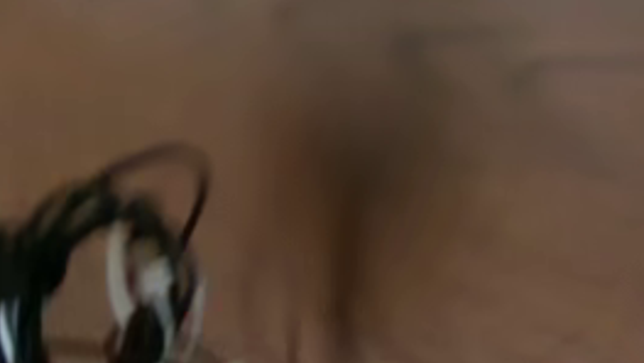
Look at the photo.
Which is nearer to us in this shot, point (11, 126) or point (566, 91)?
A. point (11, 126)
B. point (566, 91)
B. point (566, 91)
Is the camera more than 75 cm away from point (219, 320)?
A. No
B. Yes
A. No
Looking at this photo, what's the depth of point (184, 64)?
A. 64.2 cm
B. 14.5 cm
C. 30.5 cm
A. 64.2 cm
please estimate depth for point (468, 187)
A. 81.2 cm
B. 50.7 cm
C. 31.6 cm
B. 50.7 cm
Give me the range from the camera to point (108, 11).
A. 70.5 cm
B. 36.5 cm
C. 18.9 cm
A. 70.5 cm
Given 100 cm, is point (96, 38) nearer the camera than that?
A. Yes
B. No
A. Yes
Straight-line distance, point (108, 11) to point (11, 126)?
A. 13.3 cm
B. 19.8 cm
A. 13.3 cm
